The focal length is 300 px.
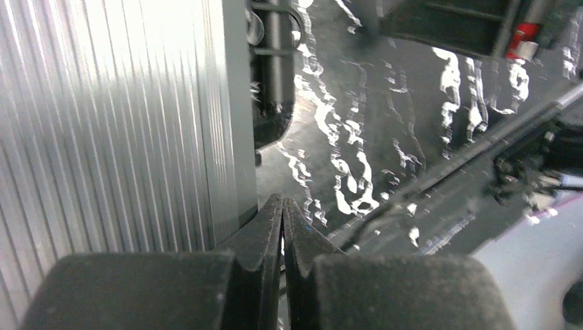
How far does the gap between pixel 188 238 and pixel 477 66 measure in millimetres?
317

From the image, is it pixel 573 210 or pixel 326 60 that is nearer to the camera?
pixel 326 60

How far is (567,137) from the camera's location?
34.9 centimetres

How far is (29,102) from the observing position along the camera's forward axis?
111 mm

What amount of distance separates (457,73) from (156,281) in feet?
1.084

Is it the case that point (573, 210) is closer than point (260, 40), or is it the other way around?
point (260, 40)

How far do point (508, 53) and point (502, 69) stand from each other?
0.184 metres

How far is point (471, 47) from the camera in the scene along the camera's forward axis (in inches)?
7.12

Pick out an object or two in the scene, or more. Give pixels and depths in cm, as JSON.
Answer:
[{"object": "ribbed lid", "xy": [110, 124], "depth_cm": 12.1}]

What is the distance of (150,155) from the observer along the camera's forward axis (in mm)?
128

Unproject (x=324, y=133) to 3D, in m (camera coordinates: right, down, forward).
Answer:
(0.032, -0.028, 0.242)

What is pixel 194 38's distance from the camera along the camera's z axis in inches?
4.99

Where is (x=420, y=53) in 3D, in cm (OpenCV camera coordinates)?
(12.0, -10.2, 26.3)

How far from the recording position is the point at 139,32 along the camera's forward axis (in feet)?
0.393

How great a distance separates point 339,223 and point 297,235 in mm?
185

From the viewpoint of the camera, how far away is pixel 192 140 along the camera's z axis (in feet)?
0.438

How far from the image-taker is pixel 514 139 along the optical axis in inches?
13.84
